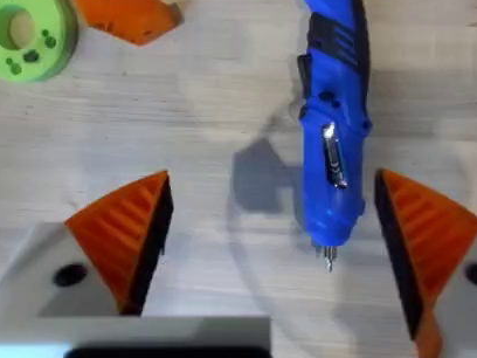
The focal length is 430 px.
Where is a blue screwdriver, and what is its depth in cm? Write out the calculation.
Pixel: (333, 62)
Edge pixels: (302, 126), (371, 124)
Apparent span = sqrt((371 - 302)**2 + (126 - 124)**2) = 69 px
Actual span ~ 5.3 cm
Distance from the camera = focal length * actual span / apparent span = 430 * 5.3 / 69 = 33.0 cm
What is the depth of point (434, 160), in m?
0.354
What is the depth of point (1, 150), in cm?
39.2
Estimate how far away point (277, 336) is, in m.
0.383
